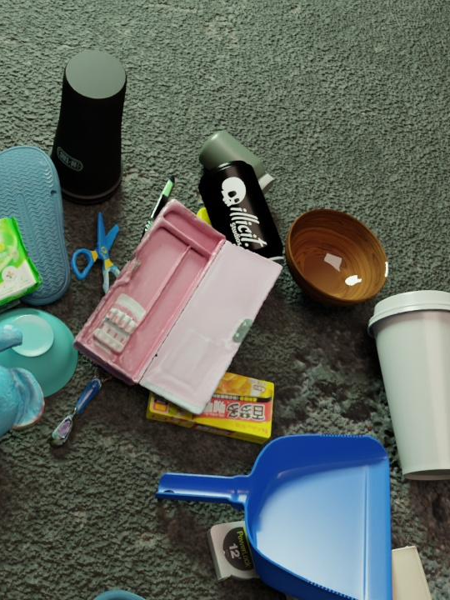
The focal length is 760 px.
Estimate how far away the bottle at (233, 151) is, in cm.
110.8
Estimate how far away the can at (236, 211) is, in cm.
103.5
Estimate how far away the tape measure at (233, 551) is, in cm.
85.5
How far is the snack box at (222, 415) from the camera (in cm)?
93.3
